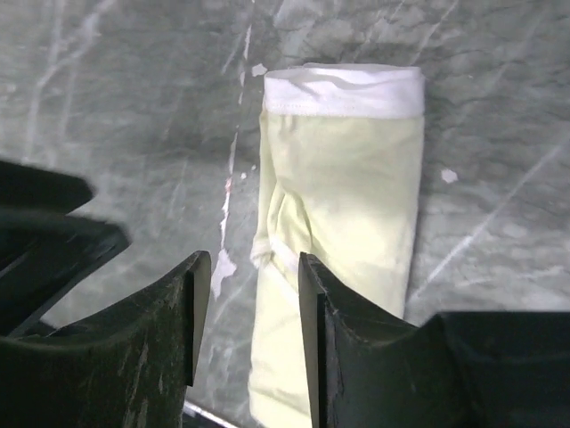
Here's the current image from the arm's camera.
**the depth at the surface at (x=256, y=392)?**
Looking through the camera, the surface at (x=256, y=392) is about 257 mm away.

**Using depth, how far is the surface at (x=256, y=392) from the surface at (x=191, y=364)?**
The estimated distance from the surface at (x=191, y=364) to the surface at (x=256, y=392) is 163 mm.

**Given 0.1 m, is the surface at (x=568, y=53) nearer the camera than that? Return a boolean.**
False

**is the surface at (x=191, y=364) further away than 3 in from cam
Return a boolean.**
True

